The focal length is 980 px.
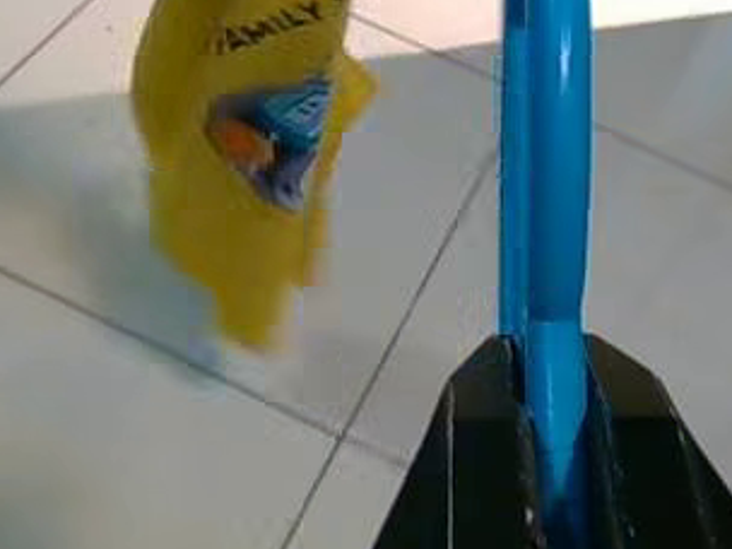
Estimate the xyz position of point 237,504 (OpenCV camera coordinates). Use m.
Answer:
(-0.113, 0.203, 0.888)

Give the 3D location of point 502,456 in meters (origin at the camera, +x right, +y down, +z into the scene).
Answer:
(0.011, 0.015, 0.079)

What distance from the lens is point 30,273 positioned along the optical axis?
0.95m

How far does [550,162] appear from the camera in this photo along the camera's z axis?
8.4 cm

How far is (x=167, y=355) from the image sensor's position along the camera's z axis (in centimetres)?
94.0

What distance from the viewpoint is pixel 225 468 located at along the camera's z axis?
2.954ft

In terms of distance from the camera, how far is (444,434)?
83 mm

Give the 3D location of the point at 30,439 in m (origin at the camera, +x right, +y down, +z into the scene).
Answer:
(-0.292, 0.142, 0.884)

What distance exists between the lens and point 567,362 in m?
0.09

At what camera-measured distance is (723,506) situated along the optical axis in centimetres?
7.6

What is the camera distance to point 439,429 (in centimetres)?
8.5

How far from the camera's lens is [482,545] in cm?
7.1
